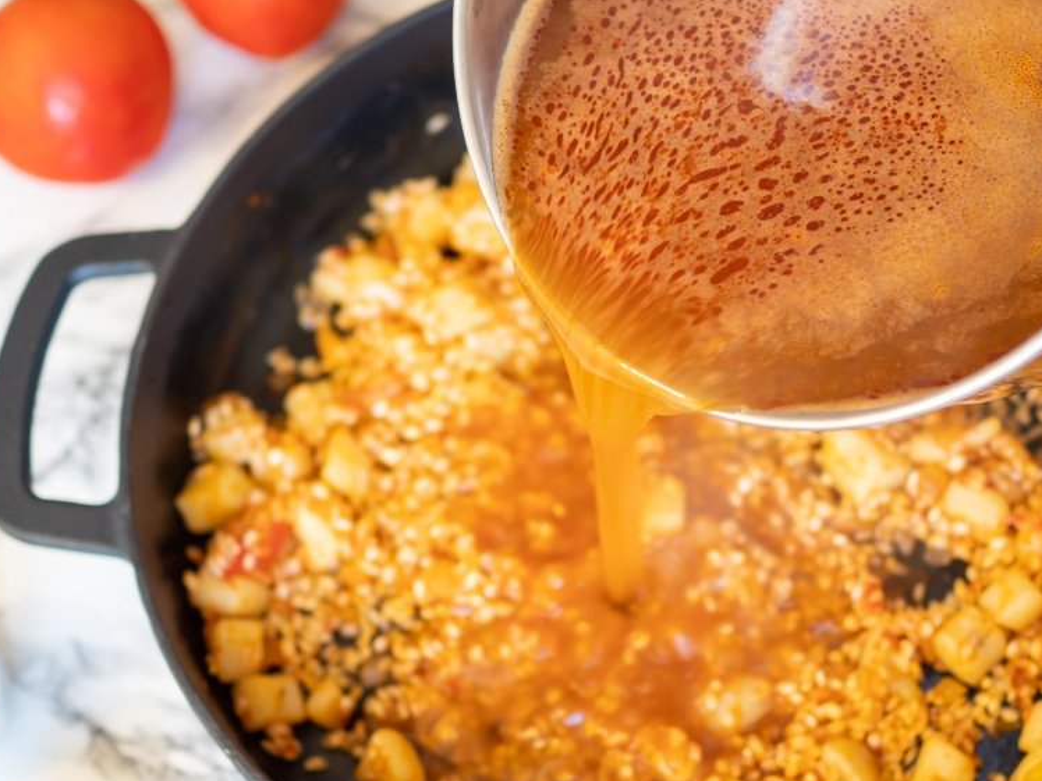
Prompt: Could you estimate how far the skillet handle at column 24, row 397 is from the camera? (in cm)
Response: 69.5 centimeters

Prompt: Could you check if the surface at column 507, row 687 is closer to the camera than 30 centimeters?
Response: no

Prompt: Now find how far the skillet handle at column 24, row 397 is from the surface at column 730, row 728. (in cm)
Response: 21.5 centimeters

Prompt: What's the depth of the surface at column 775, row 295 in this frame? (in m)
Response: 0.615 meters

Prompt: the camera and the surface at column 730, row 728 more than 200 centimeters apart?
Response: no

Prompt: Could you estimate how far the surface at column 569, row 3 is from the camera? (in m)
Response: 0.649 meters

